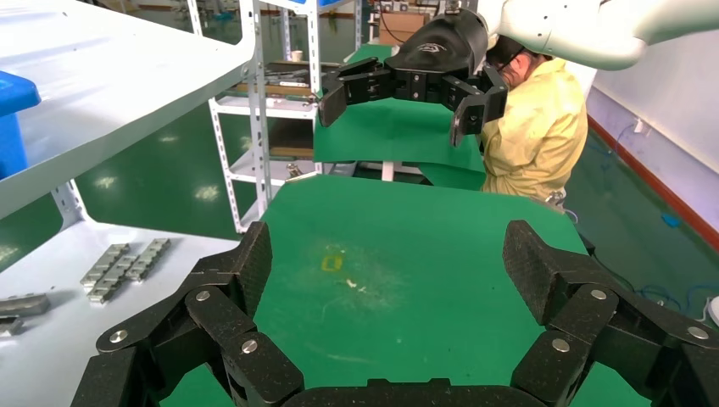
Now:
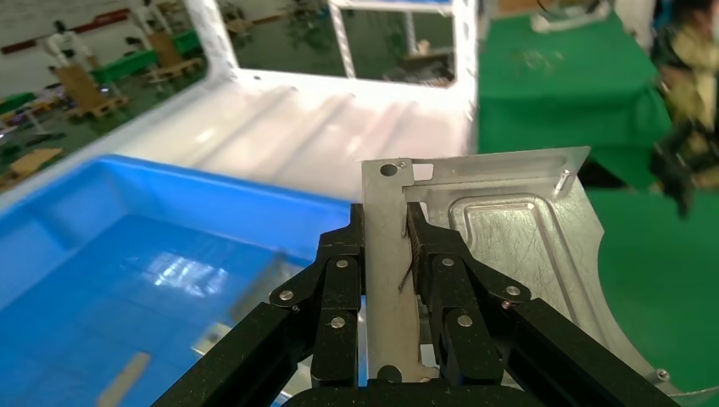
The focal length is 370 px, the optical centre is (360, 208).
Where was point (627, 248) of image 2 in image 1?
[394, 226]
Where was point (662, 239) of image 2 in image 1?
[423, 221]
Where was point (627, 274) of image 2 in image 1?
[385, 246]
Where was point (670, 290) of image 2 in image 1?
[413, 259]
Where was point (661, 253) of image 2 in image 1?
[418, 232]
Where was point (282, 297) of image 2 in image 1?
on the gripper
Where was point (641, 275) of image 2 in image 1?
[396, 248]
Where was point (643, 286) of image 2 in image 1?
[394, 256]
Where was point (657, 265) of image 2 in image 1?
[411, 240]
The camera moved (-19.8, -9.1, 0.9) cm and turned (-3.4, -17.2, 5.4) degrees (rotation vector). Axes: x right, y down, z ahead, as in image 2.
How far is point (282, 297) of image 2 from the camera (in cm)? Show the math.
Same point in image 1: it moves with the camera, so can't triangulate
Estimated depth ≈ 10.8 cm
